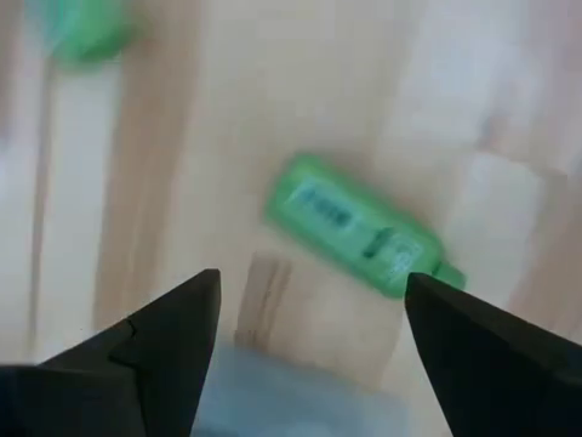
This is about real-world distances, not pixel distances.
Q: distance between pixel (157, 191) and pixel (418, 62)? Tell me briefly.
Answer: About 14 cm, straight-line.
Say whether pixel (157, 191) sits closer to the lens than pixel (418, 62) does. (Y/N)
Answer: N
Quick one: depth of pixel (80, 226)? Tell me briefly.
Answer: That's 22 cm.
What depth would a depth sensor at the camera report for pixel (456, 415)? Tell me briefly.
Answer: Roughly 8 cm.
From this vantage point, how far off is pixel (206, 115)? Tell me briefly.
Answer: Around 20 cm.
